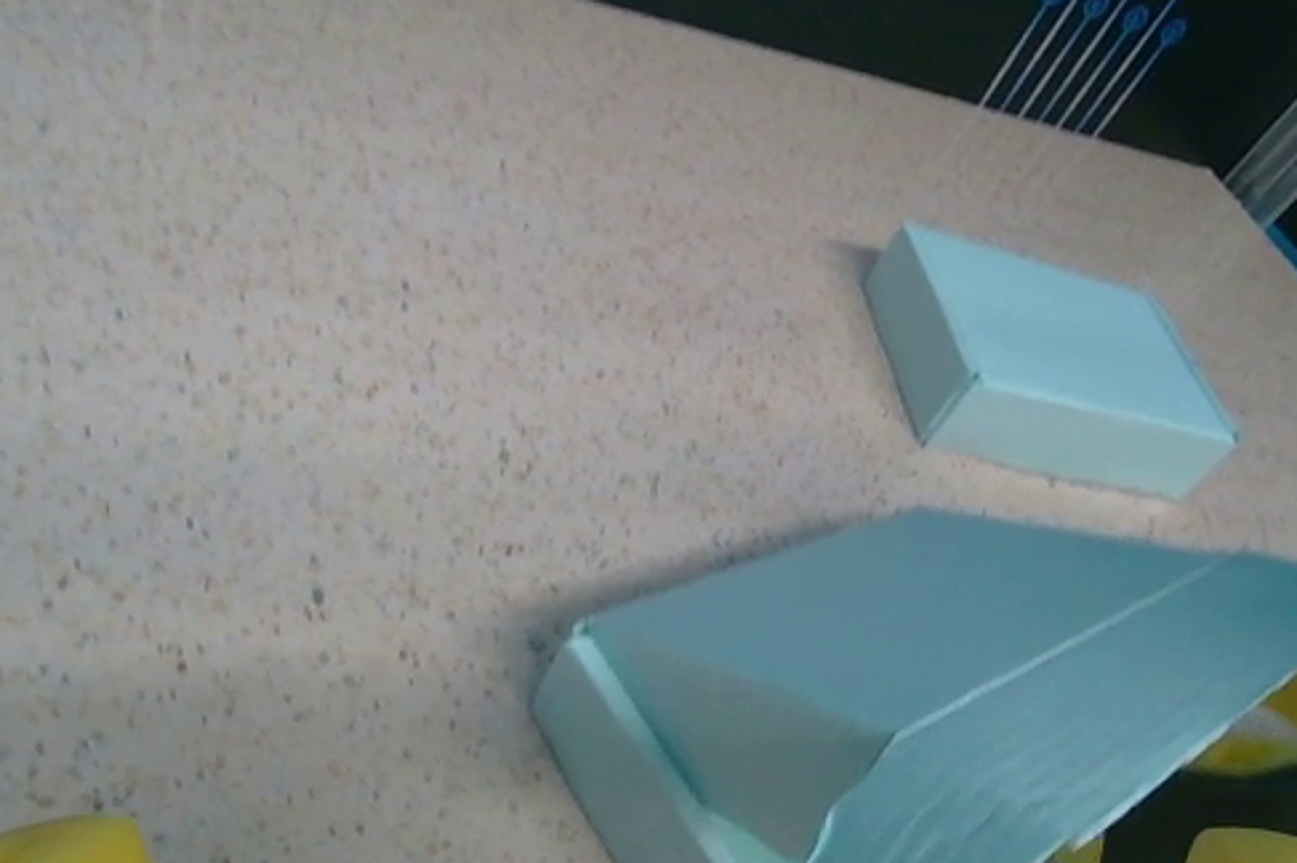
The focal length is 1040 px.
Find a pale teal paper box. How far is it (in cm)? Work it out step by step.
Pixel: (1037, 366)
Endpoints: (873, 319), (1235, 429)
Apparent size = sqrt((1235 - 873)**2 + (429 - 319)**2) = 378 px
Real size ~ 17.2 cm
Distance = focal length * real size / apparent size = 1040 * 17.2 / 378 = 47.3 cm
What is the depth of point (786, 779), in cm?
21.7
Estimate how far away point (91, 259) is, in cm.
33.9
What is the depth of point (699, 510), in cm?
37.1
